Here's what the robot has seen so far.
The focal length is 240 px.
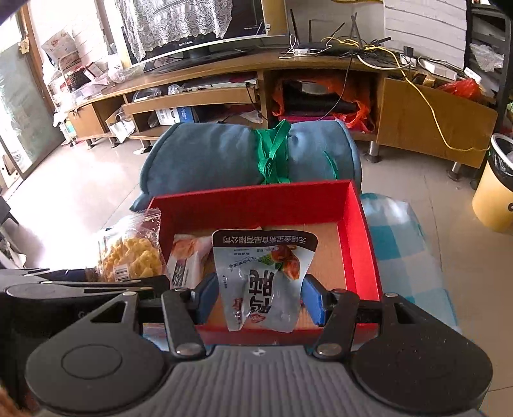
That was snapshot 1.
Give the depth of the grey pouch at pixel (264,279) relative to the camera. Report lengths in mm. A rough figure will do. 142 mm from the camera.
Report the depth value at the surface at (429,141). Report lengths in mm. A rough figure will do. 609 mm from the camera.
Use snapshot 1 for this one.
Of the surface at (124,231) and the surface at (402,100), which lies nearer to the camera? That would be the surface at (124,231).
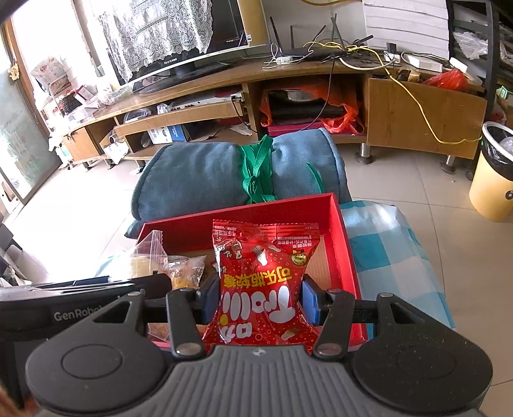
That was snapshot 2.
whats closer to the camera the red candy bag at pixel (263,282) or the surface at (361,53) The red candy bag at pixel (263,282) is the nearer one.
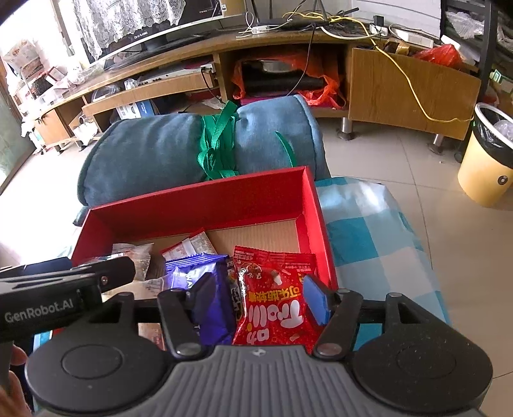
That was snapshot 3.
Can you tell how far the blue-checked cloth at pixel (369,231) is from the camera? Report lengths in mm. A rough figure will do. Roughly 254 mm.
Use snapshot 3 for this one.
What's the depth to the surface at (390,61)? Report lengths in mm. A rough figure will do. Somewhere near 463 mm.
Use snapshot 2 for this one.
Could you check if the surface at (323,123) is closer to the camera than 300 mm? No
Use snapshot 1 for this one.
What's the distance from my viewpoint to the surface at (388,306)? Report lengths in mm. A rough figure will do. Estimated at 76 mm.
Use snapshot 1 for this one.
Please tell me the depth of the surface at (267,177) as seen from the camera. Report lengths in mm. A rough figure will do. Depth: 347 mm.
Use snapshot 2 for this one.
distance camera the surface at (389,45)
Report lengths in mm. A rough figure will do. It's about 583 mm away.
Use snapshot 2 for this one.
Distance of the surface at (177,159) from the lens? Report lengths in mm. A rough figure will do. Its depth is about 409 mm.
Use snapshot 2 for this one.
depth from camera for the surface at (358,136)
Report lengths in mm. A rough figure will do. 761 mm from the camera.
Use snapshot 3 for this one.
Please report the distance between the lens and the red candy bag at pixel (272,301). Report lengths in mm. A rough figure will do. 196 mm or so.
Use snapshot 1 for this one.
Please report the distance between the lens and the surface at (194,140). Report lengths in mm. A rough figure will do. 387 mm from the camera.
